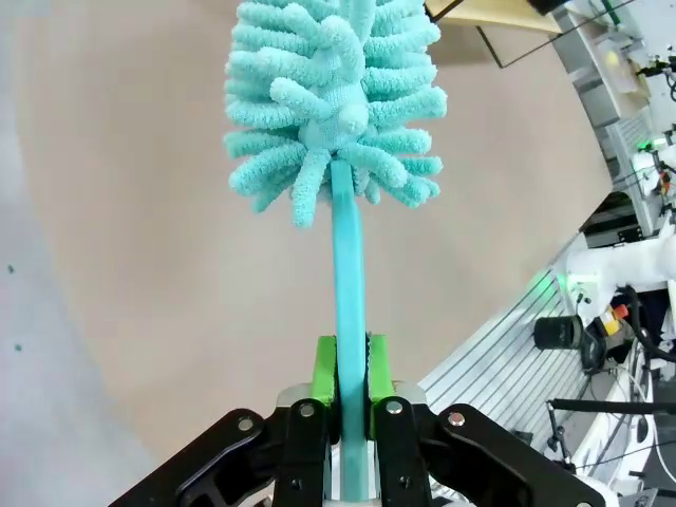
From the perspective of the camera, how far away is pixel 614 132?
1.486m

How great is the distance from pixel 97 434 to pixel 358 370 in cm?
31.2

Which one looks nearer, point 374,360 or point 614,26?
point 374,360

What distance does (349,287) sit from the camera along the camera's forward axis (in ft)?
0.410

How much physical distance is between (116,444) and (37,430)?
0.277ft

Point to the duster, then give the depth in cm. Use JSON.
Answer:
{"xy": [338, 95], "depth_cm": 11.3}

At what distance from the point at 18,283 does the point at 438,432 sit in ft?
1.212

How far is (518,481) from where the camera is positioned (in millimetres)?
74

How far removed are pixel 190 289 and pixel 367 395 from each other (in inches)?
10.72

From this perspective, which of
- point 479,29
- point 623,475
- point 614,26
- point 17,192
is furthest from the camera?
point 614,26

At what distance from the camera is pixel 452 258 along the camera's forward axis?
0.515 m

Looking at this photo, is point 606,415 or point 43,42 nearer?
point 43,42

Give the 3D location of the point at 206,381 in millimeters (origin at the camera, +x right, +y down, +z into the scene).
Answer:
(-127, 118, 343)

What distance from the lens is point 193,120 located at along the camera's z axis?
368mm

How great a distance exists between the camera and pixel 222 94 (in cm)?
38.5

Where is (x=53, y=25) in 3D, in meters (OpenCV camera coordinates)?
(-0.326, -0.267, 0.289)

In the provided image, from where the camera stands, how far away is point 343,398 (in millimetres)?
122

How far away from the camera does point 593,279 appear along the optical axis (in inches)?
33.26
